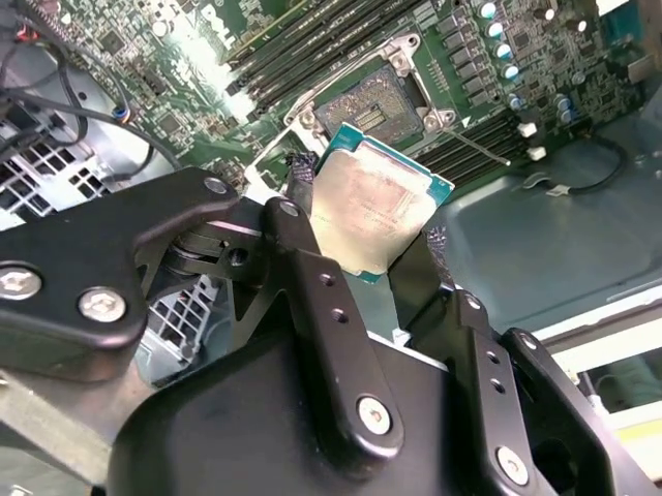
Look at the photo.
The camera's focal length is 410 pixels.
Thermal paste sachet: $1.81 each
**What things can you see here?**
I can see a black gripper, a processor, a green motherboard with a socket and memory slots, some dark cables and a metal case.

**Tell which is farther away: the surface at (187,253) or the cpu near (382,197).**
The cpu near (382,197).

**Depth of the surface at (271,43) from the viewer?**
9.9in.

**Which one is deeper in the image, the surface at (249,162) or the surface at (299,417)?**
The surface at (249,162).

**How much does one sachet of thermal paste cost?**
$1.81

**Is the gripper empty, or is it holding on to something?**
It isn't empty; its fingers are closed around a processor chip.

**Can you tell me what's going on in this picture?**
A black robotic gripper is holding a square computer chip with a metal lid above a green circuit board inside a metal case.

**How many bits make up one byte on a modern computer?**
Eight bits

